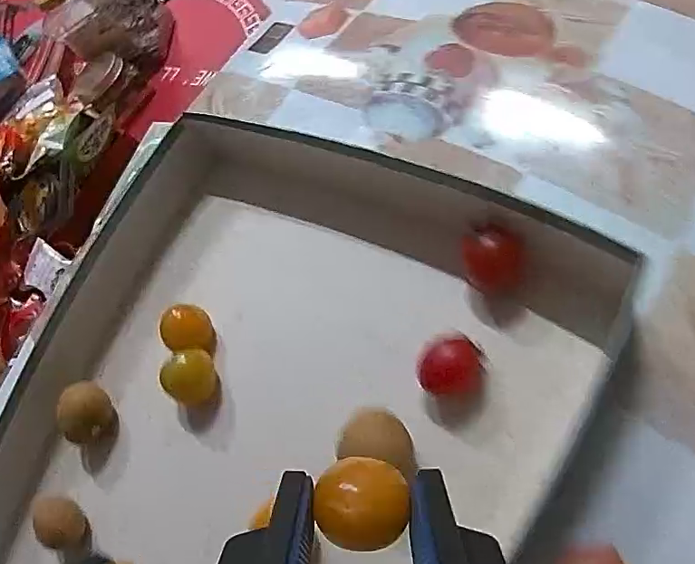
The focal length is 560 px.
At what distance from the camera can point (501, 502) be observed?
0.16m

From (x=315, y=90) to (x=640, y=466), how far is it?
0.731ft

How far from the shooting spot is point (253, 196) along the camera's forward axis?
25.2 centimetres

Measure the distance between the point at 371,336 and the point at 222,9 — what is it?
670mm

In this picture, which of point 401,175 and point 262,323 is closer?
point 401,175

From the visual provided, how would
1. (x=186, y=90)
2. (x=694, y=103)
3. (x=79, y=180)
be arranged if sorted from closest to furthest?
(x=694, y=103) < (x=79, y=180) < (x=186, y=90)

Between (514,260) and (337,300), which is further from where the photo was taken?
(337,300)

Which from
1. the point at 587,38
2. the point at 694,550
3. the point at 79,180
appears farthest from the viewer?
the point at 79,180

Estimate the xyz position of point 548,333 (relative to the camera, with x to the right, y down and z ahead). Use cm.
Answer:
(6.8, 1.6, 17.9)

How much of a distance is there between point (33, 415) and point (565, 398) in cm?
22.9

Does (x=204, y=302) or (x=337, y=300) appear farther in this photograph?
(x=204, y=302)

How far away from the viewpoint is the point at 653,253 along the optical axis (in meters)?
0.18

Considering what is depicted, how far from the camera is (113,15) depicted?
62.9cm

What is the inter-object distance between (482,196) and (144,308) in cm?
16.1

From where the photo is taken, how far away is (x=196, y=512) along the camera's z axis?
194 mm

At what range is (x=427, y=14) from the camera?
267mm

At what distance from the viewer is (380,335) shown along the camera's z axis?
200 mm

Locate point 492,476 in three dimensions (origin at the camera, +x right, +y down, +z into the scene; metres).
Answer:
(0.046, 0.061, 0.166)

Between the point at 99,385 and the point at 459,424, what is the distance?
16.7 centimetres

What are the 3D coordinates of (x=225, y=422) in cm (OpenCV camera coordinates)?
(-4.7, 5.3, 20.7)

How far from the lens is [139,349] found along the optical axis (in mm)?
239

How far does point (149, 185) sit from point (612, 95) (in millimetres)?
209

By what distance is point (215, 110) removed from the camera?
0.29m
